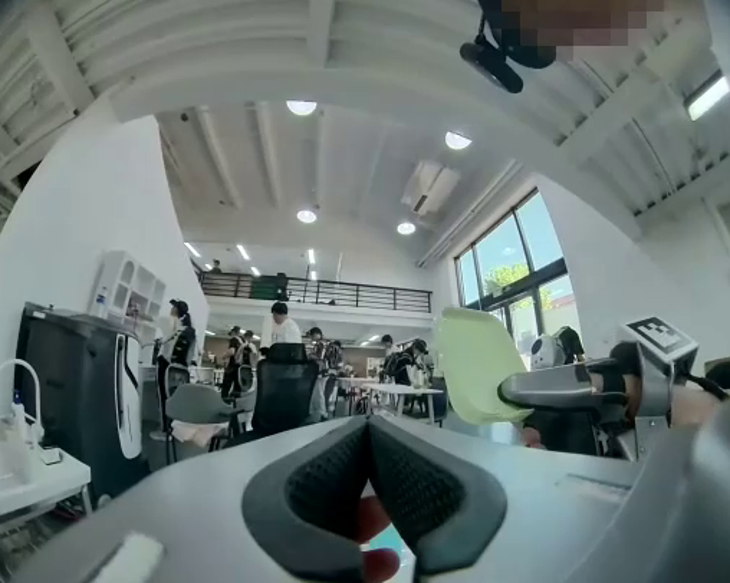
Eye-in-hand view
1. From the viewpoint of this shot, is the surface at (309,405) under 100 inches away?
Yes.
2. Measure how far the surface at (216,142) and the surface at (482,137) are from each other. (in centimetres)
About 547.9 centimetres, straight-line.
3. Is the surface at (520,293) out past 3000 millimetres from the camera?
Yes.
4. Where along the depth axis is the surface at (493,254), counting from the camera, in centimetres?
It's about 478.2 centimetres away.
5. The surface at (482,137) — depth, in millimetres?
It's roughly 1118 millimetres from the lens.
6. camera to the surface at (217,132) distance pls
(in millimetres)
Looks like 3729 millimetres.
